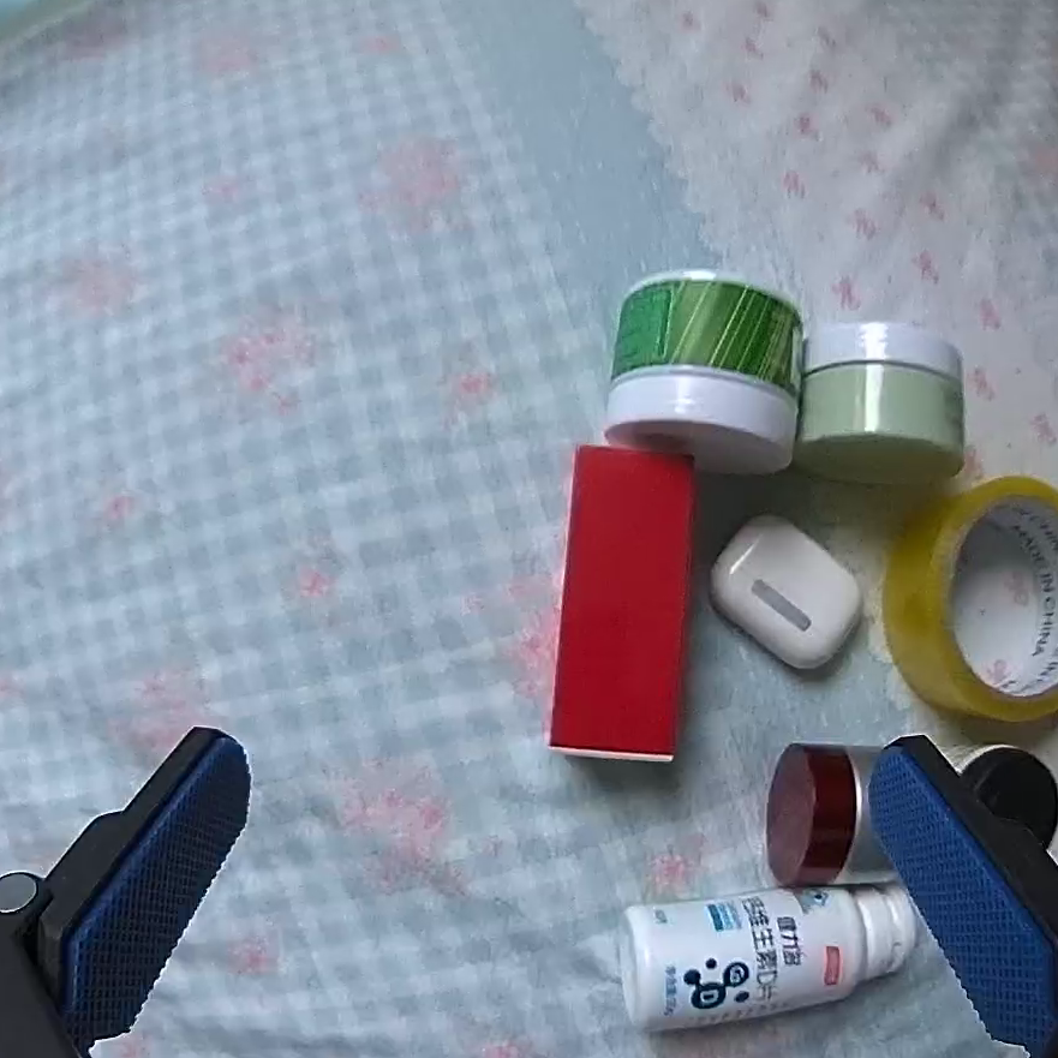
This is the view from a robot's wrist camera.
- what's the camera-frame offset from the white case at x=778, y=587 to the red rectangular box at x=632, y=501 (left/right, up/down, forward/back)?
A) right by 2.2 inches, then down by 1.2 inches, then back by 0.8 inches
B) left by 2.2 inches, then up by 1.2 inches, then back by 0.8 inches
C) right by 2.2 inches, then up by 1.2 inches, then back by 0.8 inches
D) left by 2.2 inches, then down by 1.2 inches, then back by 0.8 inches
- B
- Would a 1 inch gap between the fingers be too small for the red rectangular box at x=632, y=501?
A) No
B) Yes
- B
